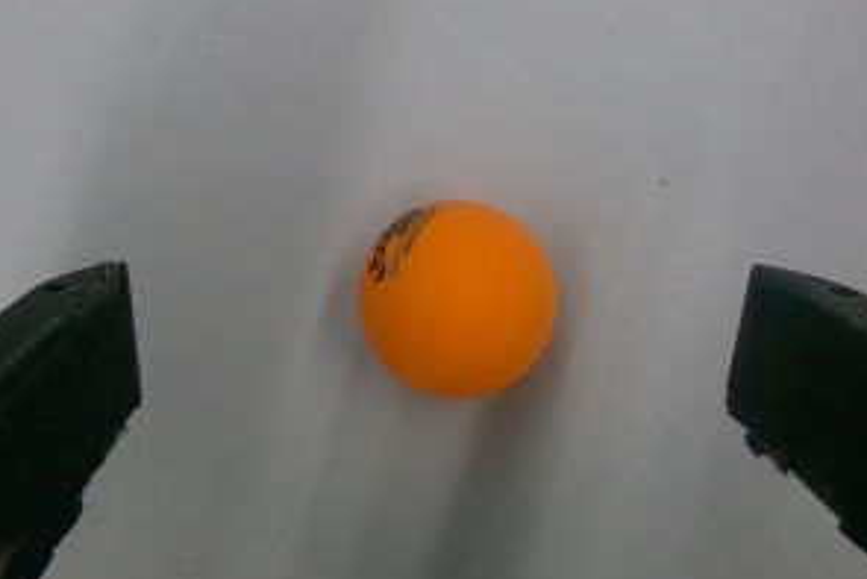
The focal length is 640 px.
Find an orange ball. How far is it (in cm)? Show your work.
Position in the image: (457, 298)
Edges: (458, 201), (458, 398)
Size in pixels = 398 - 201 = 197 px
Real size ≈ 3.8 cm
Depth = focal length * real size / size in pixels = 640 * 3.8 / 197 = 12.3 cm
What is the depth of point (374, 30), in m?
0.163
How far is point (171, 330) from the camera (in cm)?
16.8
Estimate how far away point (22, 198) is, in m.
0.179
